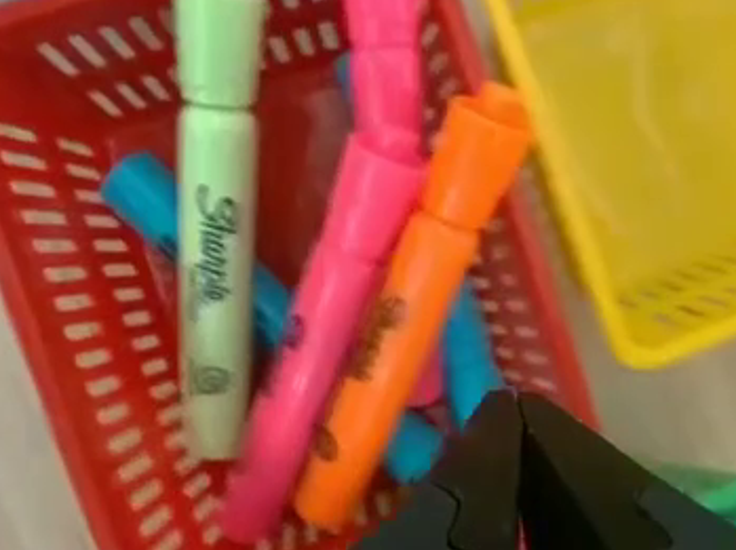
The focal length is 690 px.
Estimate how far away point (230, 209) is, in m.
0.163
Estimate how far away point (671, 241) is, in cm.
21.2
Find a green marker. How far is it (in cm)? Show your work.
Location: (220, 15)
Endpoints: (182, 210), (254, 210)
Apparent size = 254 - 182 = 72 px
Physical size: about 1.6 cm
Distance from the camera = focal length * physical size / apparent size = 690 * 1.6 / 72 = 15.3 cm
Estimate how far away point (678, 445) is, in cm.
21.9
